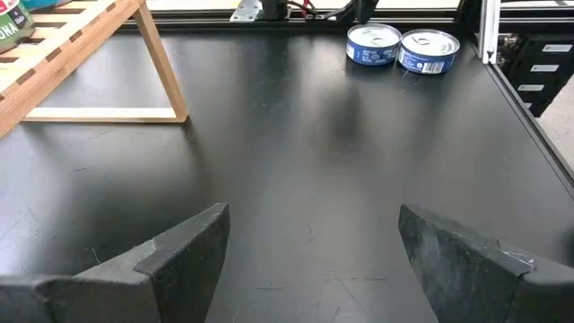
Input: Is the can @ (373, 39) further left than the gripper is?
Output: No
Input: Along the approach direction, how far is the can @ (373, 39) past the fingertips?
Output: Something like 411mm.
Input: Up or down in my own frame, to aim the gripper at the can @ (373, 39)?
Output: Go up.
